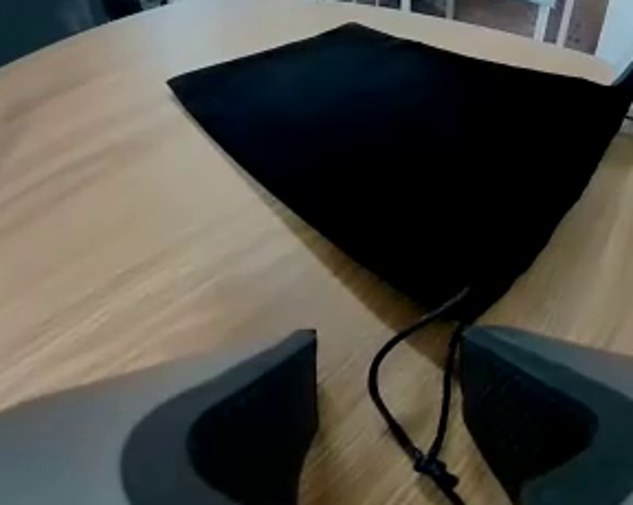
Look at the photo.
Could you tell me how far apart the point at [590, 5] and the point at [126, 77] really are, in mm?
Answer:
They're about 2959mm apart.
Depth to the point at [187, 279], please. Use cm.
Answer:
I'd estimate 15.4cm.
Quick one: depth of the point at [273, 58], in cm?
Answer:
The camera is 31.0cm from the point at [273, 58].
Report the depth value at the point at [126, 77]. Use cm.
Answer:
Looks like 34.9cm.
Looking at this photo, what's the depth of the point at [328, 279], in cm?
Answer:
It's roughly 14.2cm from the lens.
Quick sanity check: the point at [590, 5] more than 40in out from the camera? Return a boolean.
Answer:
true
